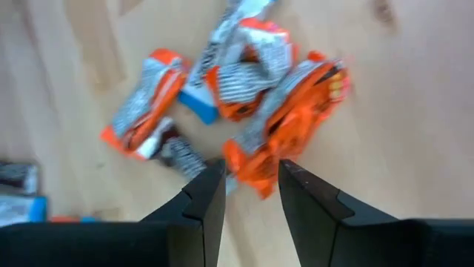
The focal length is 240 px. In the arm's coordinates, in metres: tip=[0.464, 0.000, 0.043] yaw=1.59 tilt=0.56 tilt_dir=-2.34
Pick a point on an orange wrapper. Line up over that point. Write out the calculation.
Orange wrapper: at (285, 130)
Spot straight below the gripper: (270, 168)
Gap right in the picture ≈ 0.008 m
Gap up in the picture ≈ 0.020 m
Picture right, in the arm's axes = (cos(yaw), sin(yaw)) = (cos(1.59), sin(1.59)) = (-0.019, 1.000)
Picture up, in the arm's axes = (-sin(yaw), cos(yaw)) = (-1.000, -0.019)
Move = gap right × picture right + gap up × picture up = 0.008 × (-0.019, 1.000) + 0.020 × (-1.000, -0.019) = (-0.020, 0.008) m
Target = tip + move = (0.464, 0.000) + (-0.020, 0.008) = (0.444, 0.008) m
Distance to move = √((-0.020)² + 0.008²) = 0.022 m
Lined up to begin with (within 0.02 m)? 0.022 ≥ 0.02, so no
